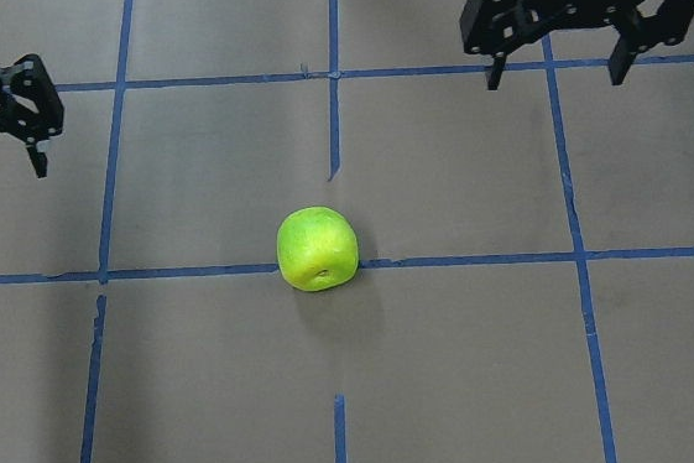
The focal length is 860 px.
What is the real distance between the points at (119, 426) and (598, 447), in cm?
44.9
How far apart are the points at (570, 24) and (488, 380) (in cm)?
36.9
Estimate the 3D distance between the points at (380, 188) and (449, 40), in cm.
21.2
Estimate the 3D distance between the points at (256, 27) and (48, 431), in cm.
51.5
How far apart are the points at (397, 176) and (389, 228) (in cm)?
6.2
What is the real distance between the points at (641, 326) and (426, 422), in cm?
23.2
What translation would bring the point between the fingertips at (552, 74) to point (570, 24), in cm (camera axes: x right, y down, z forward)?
-0.6, -1.8, -6.8
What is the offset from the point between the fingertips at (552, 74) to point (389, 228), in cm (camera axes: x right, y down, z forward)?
-10.0, 9.9, 25.7
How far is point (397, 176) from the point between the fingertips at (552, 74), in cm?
29.7
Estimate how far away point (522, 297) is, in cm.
86.0
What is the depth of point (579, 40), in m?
0.982
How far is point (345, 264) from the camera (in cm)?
82.6
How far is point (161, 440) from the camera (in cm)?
82.3
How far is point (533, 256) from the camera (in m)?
0.875
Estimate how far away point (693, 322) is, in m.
0.837
